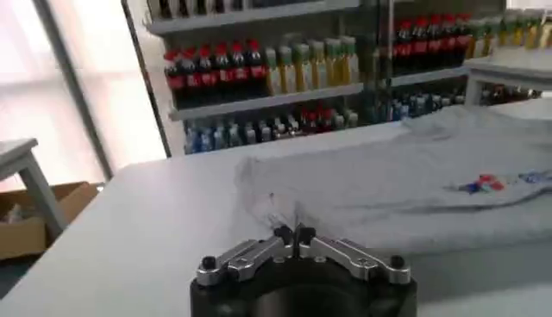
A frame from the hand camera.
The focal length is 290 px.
Relative to the camera, point (36, 264) sits at a depth of 0.32 m.
Comparing point (379, 59) and point (38, 113), the smaller distance from the camera belongs to point (379, 59).
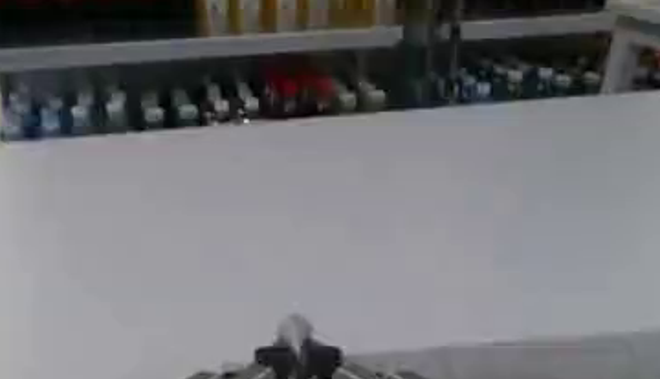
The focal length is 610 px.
Relative to the camera, point (385, 129) sits at a depth of 0.54 m.
Comparing point (219, 158) and point (11, 319), the smaller distance from the camera belongs to point (11, 319).
